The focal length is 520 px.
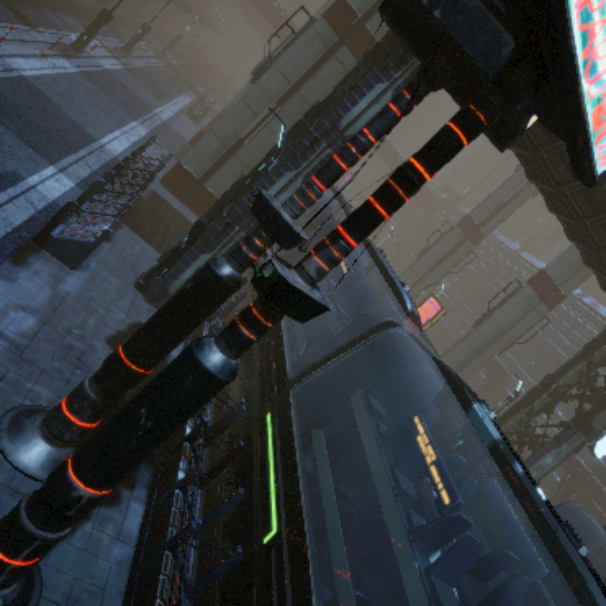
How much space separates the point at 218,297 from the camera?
24.7 feet

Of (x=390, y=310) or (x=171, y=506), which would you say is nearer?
(x=171, y=506)

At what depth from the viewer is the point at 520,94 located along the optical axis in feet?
14.6

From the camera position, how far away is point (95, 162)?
62.1 feet

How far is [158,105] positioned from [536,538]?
31.7 metres

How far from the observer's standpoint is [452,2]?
6.22 m

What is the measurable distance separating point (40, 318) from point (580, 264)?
24734 mm

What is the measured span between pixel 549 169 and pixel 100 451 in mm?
13274

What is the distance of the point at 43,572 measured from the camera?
6971 millimetres

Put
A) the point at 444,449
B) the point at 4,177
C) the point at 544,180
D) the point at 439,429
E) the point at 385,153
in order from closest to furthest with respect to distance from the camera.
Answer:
1. the point at 4,177
2. the point at 544,180
3. the point at 444,449
4. the point at 439,429
5. the point at 385,153

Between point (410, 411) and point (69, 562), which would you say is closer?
point (69, 562)

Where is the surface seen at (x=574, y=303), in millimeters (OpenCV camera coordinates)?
(22589, 102, 40526)

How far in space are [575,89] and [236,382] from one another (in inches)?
457

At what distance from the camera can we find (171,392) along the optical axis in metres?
5.30

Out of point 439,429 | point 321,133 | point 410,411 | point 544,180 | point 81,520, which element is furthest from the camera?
point 439,429

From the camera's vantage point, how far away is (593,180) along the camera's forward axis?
16.4ft

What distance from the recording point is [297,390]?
36.1 ft

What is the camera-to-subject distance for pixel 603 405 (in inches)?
676

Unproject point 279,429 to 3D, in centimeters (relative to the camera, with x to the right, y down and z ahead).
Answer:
(-40, 254, 1049)

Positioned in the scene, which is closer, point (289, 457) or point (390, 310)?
point (289, 457)

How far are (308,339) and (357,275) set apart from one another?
4.51 metres

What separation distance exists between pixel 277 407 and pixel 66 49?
23.0 metres

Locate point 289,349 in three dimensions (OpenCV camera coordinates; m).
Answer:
(-0.25, 1.18, 13.03)
